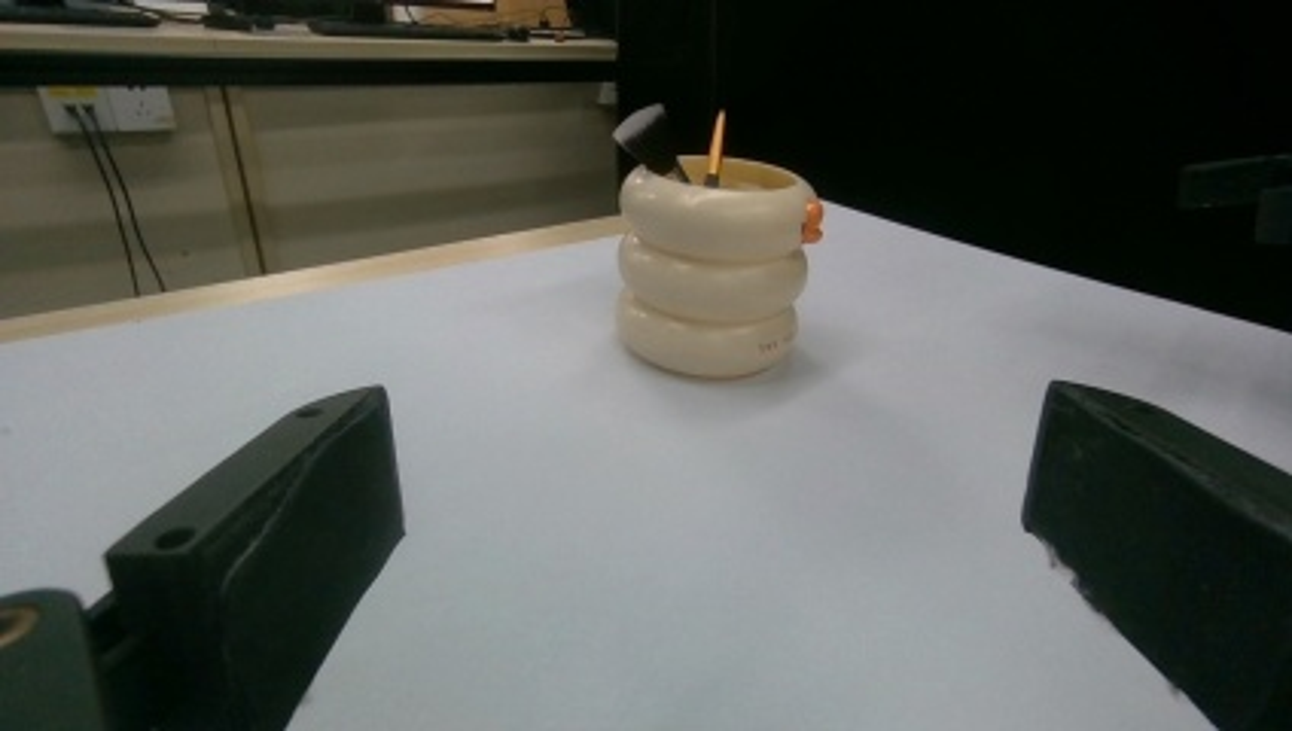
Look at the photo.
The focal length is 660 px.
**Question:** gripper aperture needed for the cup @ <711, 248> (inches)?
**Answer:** roughly 3.8 inches

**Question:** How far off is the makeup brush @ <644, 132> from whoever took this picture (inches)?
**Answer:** roughly 12.6 inches

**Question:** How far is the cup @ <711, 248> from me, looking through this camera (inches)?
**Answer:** roughly 12.3 inches

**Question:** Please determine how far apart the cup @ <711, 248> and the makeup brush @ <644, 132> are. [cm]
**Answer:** roughly 6.6 centimetres

